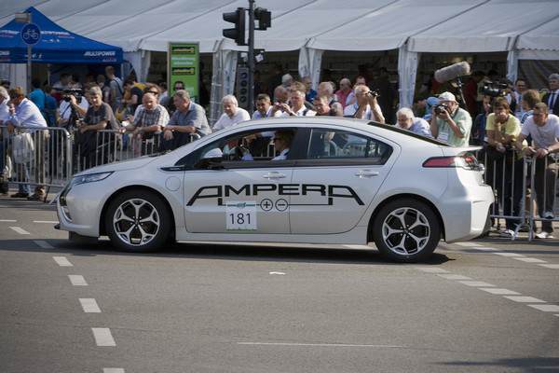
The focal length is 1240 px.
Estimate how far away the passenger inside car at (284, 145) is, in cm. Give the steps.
Edge pixels: (284, 129), (282, 160)
Physical size: about 31.3 cm
Size in the image = sqrt((284 - 282)^2 + (160 - 129)^2) = 31 px
Distance from the camera = focal length * physical size / size in the image = 1240 * 31.3 / 31 = 1252.0 cm
